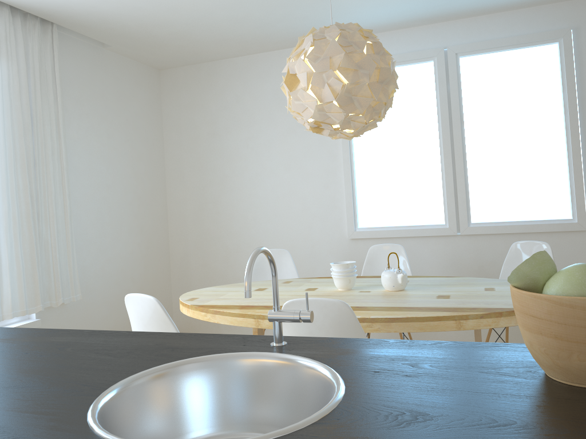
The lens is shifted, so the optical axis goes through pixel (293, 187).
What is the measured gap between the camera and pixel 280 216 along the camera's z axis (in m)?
4.78

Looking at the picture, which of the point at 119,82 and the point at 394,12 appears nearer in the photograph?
the point at 394,12

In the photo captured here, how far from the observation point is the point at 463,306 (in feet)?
7.65

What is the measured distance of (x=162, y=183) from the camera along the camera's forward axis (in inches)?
202

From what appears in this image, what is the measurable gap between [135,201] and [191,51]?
1.48 meters

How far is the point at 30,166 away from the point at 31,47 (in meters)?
0.86

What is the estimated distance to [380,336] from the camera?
4451mm

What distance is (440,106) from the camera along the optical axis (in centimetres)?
425

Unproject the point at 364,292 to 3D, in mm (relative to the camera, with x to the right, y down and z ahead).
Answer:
(398, 585, 2807)

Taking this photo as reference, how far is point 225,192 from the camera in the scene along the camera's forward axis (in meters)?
4.97

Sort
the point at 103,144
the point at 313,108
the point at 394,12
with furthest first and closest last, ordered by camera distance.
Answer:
the point at 103,144
the point at 394,12
the point at 313,108

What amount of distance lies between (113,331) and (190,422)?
0.43 metres

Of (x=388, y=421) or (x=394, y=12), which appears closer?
(x=388, y=421)

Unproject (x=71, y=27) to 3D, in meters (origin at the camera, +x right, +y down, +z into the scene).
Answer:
(-1.70, -1.23, 3.89)

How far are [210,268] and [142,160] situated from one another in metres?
1.24

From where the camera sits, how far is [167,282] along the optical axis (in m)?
5.11

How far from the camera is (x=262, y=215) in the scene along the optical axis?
4.84 metres

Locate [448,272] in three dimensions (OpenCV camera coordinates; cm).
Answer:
(131, 72, 427)

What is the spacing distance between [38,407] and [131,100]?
168 inches

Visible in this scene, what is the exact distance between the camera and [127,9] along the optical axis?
3.62 meters

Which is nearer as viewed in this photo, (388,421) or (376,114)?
(388,421)

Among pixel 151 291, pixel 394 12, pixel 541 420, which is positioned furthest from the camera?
pixel 151 291

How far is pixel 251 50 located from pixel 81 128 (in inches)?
66.0
